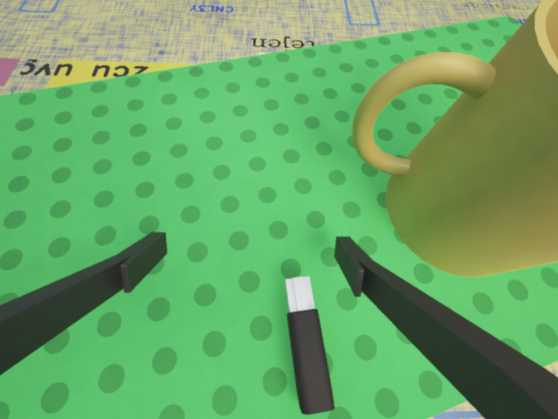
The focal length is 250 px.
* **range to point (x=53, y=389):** 0.110 m.
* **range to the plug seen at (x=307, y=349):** 0.108 m.
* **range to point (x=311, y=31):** 0.217 m.
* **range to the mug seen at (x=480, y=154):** 0.088 m.
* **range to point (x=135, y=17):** 0.212 m.
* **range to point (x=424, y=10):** 0.238 m.
